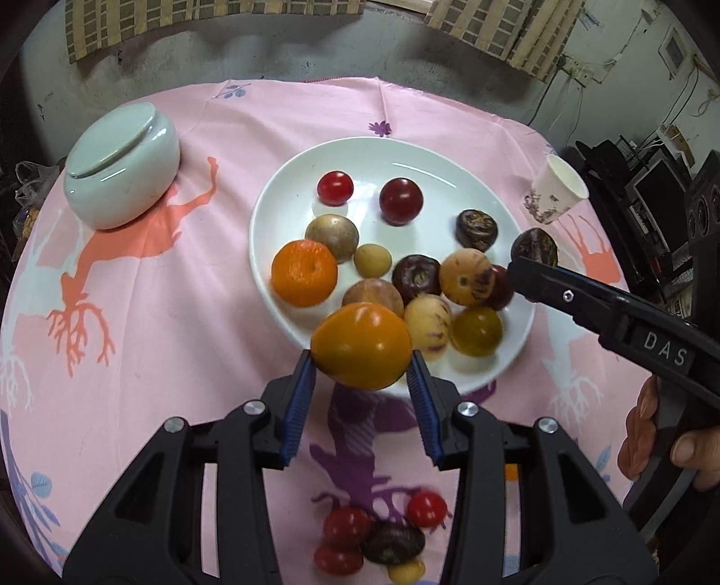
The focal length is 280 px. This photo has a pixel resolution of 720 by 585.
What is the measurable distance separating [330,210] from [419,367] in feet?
0.586

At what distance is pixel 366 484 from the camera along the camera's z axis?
0.509 feet

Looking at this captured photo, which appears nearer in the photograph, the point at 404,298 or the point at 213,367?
the point at 213,367

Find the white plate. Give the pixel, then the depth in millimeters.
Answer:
(288, 194), 223 millimeters

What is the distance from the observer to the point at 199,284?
0.184m

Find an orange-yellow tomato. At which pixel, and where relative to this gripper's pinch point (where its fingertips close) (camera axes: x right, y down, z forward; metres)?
(360,344), offset (0.001, -0.013, -0.028)

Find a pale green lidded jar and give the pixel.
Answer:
(119,167)

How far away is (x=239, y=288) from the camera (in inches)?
7.71

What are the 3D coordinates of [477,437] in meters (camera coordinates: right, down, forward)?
(0.032, 0.041, 0.062)

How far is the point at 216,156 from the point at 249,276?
0.148 meters

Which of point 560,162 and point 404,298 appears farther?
point 560,162

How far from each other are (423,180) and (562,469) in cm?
28.5

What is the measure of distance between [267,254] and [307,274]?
4.0 cm

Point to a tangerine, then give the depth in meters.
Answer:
(304, 272), 0.172 meters

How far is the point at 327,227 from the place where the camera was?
0.651 feet

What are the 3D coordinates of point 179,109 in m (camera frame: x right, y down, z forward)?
(-0.252, -0.247, 0.265)

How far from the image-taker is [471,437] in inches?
2.49

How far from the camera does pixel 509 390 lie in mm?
207

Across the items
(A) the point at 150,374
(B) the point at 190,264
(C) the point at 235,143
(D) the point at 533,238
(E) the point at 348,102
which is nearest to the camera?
(D) the point at 533,238

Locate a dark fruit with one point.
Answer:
(392,545)

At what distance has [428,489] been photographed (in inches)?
6.31

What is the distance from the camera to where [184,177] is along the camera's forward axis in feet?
0.759
